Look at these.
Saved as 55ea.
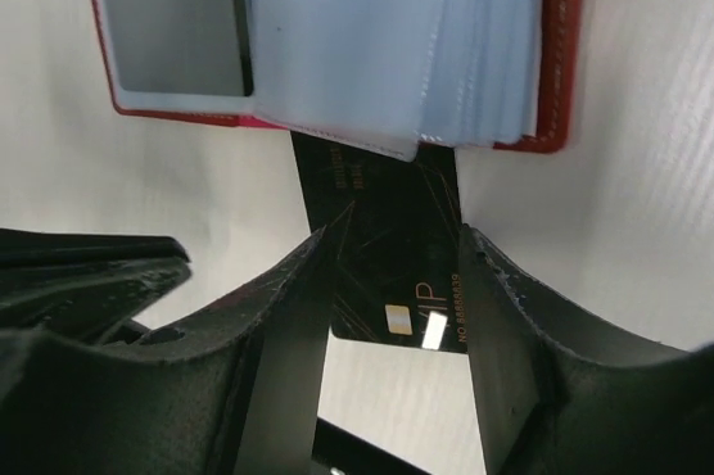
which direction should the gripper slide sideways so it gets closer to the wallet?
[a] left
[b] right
[a]
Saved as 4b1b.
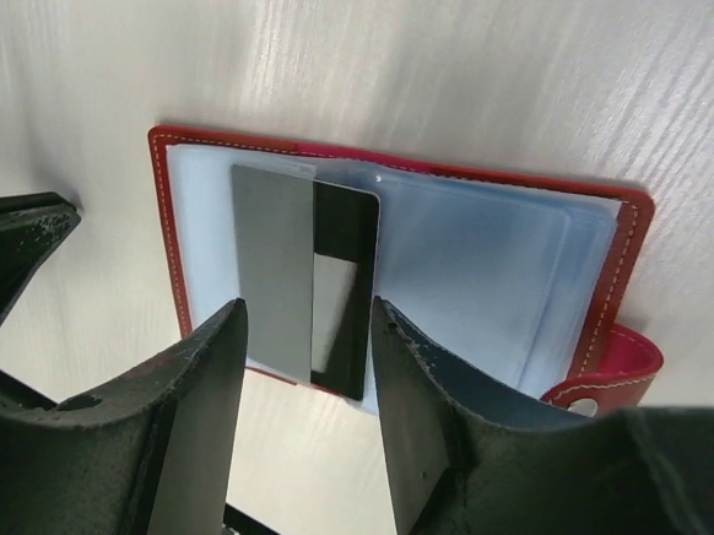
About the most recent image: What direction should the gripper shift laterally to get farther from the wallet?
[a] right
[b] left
[b]
